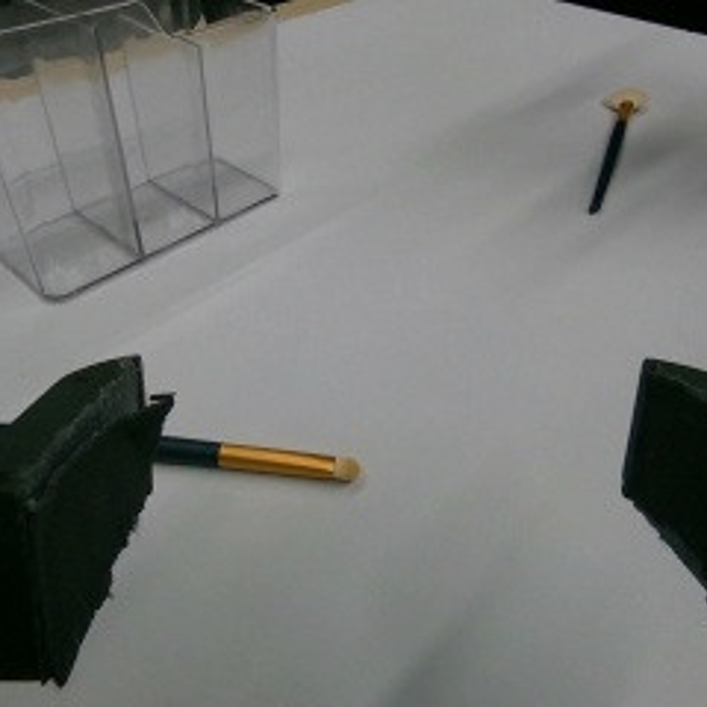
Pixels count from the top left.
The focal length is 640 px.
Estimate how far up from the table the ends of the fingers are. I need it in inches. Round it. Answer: 3
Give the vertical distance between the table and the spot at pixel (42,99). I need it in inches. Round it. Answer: 3
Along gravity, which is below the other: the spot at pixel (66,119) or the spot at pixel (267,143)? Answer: spot at pixel (267,143)
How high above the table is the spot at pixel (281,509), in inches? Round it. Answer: 0
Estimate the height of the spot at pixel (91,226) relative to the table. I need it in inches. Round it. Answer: 1
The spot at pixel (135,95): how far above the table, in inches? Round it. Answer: 3
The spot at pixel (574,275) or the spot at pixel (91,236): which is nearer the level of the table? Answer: spot at pixel (574,275)
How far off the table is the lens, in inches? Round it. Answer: 6
